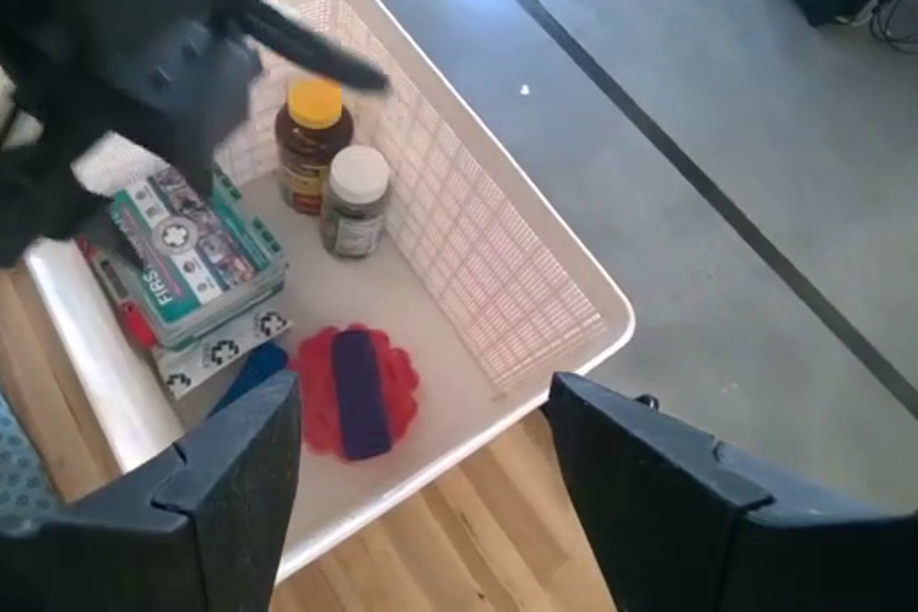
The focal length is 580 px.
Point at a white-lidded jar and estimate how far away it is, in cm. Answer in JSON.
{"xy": [356, 197], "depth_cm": 50.3}
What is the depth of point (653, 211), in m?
1.78
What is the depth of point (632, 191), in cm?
180.3
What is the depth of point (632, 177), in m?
1.83
